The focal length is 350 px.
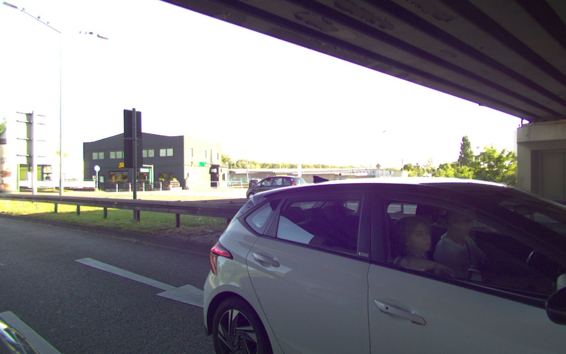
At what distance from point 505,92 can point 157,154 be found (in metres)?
44.3

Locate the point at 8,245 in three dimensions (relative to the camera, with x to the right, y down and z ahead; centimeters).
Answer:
(-646, 155, 837)

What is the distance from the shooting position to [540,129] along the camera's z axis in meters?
20.3

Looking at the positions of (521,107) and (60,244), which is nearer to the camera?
(60,244)

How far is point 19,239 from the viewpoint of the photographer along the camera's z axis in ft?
30.4

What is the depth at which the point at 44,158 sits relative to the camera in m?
22.0

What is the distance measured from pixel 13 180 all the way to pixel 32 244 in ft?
79.2

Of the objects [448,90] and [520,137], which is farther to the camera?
[520,137]

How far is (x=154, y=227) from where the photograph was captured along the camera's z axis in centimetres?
916

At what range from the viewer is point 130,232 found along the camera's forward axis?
8877mm

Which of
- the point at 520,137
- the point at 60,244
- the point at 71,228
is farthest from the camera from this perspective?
the point at 520,137

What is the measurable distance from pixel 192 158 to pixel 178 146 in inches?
103

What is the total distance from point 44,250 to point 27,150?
17.4 metres

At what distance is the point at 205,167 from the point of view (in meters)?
53.6

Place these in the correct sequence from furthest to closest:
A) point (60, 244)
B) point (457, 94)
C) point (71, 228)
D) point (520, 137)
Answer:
point (520, 137) > point (457, 94) > point (71, 228) > point (60, 244)

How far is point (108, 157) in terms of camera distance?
52313 mm

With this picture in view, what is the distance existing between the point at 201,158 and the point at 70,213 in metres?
38.1

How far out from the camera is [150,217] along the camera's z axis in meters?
12.3

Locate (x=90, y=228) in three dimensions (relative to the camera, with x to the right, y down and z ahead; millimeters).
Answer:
(-5507, 1427, 10098)

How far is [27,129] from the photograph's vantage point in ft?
70.1

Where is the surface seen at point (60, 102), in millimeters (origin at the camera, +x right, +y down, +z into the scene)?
(-12323, -4007, 19568)

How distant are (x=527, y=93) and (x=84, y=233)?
17.7 meters

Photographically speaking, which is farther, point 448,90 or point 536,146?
point 536,146
